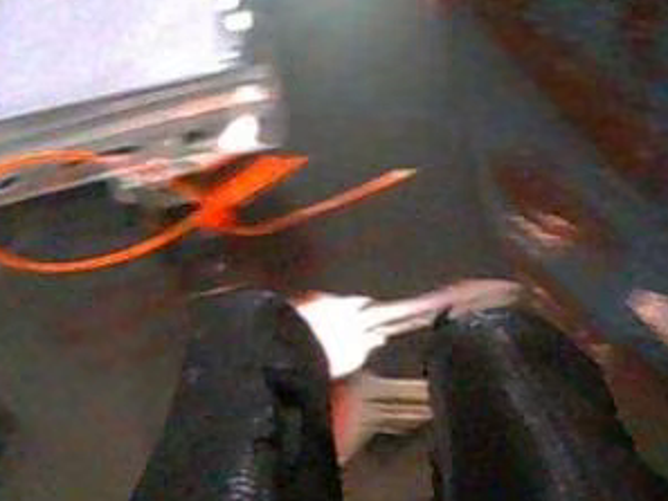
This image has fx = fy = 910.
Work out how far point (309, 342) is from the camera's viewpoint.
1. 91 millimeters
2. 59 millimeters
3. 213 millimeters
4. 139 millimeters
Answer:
1
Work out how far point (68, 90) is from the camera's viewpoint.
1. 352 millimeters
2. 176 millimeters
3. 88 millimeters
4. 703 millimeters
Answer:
2
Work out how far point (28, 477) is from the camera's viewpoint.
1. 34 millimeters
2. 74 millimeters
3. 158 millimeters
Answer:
3
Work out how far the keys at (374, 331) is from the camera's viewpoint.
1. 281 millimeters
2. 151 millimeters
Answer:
2
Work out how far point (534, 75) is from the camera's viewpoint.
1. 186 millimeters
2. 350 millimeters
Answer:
1
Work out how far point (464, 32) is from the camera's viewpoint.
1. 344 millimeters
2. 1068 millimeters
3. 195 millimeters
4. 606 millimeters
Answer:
3
